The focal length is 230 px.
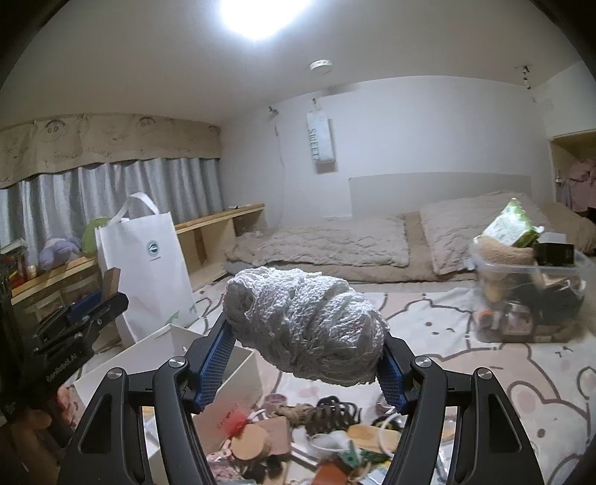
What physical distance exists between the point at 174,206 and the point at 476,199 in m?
1.60

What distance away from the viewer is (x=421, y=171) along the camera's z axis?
41.31 inches

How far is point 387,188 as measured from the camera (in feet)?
3.74

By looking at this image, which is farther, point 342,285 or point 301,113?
point 301,113

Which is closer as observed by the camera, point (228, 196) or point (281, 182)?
point (281, 182)

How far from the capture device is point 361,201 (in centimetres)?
122.0

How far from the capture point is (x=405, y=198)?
111.2cm

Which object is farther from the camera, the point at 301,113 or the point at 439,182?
the point at 301,113

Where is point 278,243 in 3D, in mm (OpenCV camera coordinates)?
(-95, -60, 1017)

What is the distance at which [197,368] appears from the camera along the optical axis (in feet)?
0.23

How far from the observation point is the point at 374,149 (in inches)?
43.49

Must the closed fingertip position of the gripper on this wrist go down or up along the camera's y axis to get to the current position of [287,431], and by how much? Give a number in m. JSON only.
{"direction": "down", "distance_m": 0.237}

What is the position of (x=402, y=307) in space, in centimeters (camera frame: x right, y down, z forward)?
(30.5, 15.3, 62.8)

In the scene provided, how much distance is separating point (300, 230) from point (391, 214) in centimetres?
48.7

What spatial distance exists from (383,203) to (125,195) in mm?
1349

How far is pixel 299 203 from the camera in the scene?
1373 millimetres

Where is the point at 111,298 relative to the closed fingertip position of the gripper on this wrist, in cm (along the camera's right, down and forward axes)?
(-16.3, -0.1, 1.6)

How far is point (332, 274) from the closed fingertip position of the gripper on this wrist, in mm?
788

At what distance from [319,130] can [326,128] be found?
0.135 ft

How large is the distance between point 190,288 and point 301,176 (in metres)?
0.92

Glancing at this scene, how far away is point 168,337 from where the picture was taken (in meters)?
0.48

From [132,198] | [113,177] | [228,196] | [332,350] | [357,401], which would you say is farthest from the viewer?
[228,196]

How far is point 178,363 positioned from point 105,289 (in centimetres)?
16.1

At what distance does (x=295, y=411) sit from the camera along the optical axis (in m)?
0.33

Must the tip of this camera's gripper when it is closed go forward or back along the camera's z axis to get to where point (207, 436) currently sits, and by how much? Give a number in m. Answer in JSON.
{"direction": "forward", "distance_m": 0.120}

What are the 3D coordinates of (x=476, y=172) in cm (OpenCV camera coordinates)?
(95.6, -45.8, 91.7)

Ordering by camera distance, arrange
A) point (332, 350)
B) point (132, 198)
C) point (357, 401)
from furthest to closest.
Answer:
1. point (132, 198)
2. point (357, 401)
3. point (332, 350)
